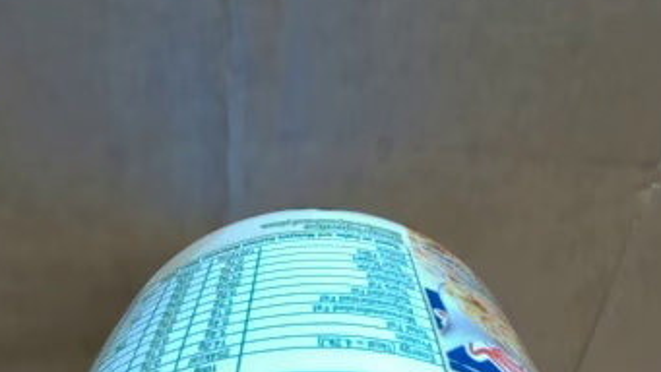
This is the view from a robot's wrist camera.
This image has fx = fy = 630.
Which is farther from the spot the photo was taken from, the surface at x=94, y=214 or the surface at x=644, y=369? the surface at x=644, y=369
Which is farther from the spot the photo was taken from, the surface at x=520, y=64 or the surface at x=295, y=250? the surface at x=520, y=64
depth from camera for the surface at x=425, y=210
Answer in cm. No need to be exact. Spell it out. twenty centimetres
From the camera, how far is the surface at x=84, y=279? Answer in cm. No need to be exact. Spell it out. nineteen centimetres
Find out if the surface at x=450, y=132 is farther than 8 centimetres from the camera yes
